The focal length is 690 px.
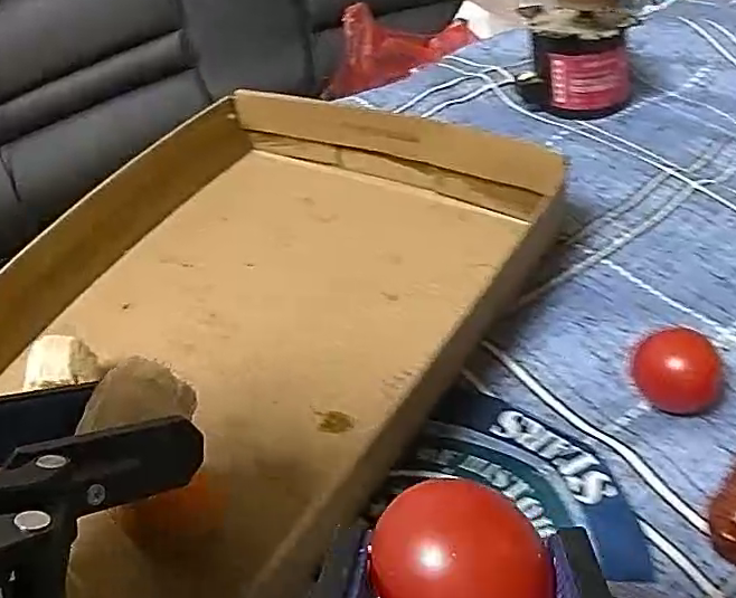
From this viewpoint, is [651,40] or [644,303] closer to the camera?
[644,303]

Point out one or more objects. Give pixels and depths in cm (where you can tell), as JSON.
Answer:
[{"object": "glossy red tomato", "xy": [462, 567], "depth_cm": 9.9}, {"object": "cardboard tray", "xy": [529, 224]}]

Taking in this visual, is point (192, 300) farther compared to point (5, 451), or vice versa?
point (192, 300)

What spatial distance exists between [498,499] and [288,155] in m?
0.309

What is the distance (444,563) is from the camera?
10.0 cm

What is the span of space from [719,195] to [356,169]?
7.33 inches

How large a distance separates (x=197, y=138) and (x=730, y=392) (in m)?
0.296

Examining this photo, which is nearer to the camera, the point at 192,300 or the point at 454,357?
the point at 454,357

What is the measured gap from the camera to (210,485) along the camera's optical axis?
0.226 m

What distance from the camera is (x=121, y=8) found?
3.383 feet

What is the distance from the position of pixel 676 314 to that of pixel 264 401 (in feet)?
0.536

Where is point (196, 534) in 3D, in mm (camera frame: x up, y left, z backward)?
(-77, 59, -215)

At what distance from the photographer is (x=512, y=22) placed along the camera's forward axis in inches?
31.17

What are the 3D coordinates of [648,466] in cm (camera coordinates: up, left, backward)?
(-5.4, -9.1, -20.6)

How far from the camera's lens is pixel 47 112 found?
1.070 m

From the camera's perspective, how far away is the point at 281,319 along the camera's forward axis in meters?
0.287

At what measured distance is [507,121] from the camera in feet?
1.283

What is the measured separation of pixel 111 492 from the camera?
14.6 cm
